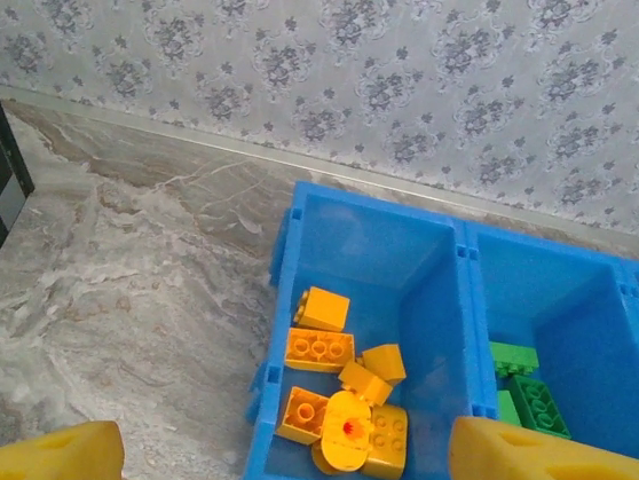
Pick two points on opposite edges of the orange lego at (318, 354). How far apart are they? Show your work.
True size ≈ 3.5 cm
Opposite edges: (317, 370), (322, 331)
Apparent size = √((322 − 317)² + (370 − 331)²) = 39 px
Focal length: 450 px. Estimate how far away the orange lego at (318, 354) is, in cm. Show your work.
Distance = focal length × true size ÷ apparent size = 450 × 3.5 ÷ 39 = 40.4 cm
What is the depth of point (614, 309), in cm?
38.6
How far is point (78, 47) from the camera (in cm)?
49.3
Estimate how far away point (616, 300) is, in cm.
38.5
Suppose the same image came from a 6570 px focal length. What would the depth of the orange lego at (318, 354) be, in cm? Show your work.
Distance = focal length × true size ÷ apparent size = 6570 × 3.5 ÷ 39 = 589.6 cm
